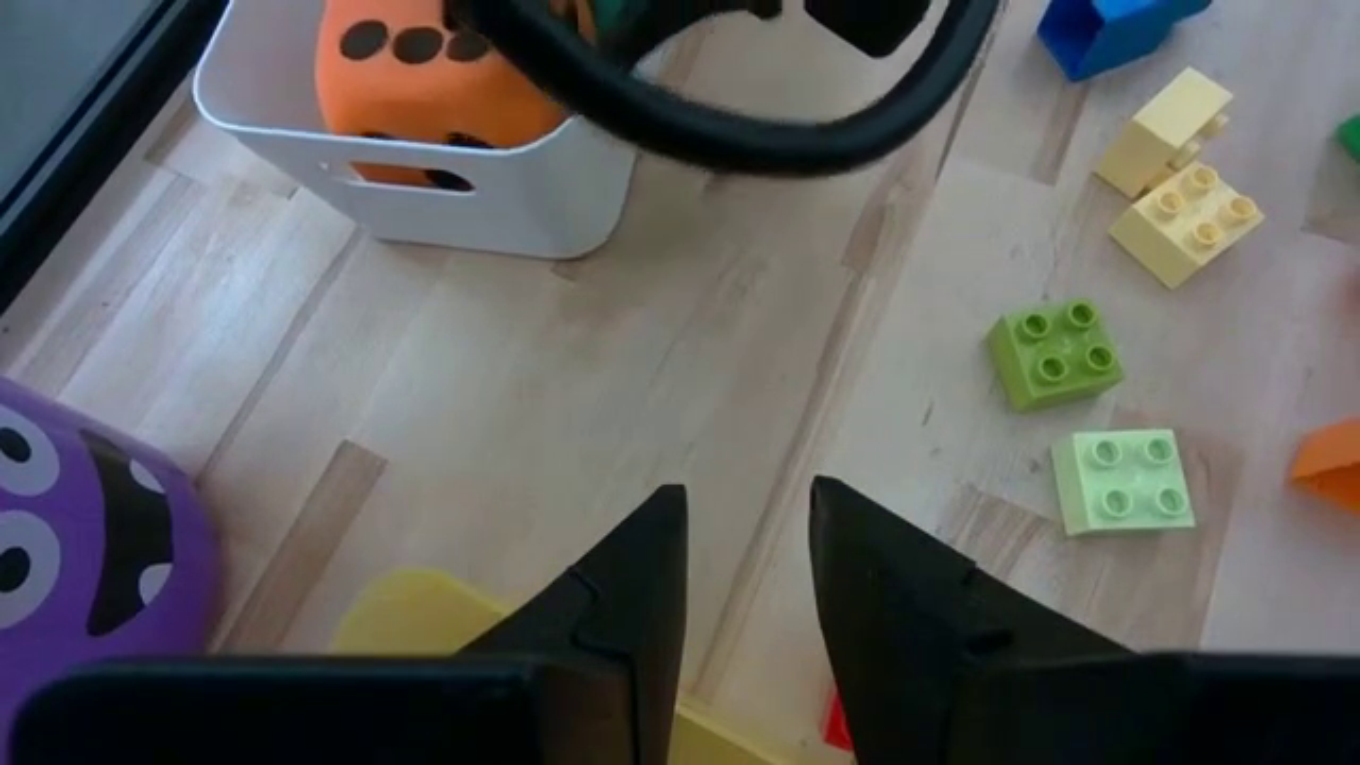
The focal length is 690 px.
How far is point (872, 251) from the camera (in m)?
0.27
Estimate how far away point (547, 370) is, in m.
0.27
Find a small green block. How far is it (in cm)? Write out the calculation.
Pixel: (1116, 468)
Opposite edges: (1119, 432), (1125, 530)
Size in pixels = √((1125 − 1119)² + (530 − 432)²) = 98 px
Physical size ≈ 3.1 cm
Distance from the camera = focal length × physical size ÷ size in pixels = 690 × 3.1 ÷ 98 = 21.8 cm
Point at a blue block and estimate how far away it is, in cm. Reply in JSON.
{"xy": [1097, 32], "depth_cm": 26.3}
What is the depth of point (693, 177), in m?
0.29
